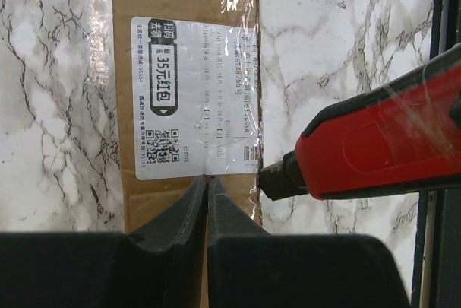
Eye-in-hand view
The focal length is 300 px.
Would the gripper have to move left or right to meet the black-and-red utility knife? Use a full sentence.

For alignment with the black-and-red utility knife, the direction of travel is right.

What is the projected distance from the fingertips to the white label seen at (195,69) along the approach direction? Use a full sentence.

Measured along the approach axis, the fingertips are short of the white label by 3.9 cm.

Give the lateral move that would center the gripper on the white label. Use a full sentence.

The lateral shift required before the jaws line up with the white label is 0.5 cm left.

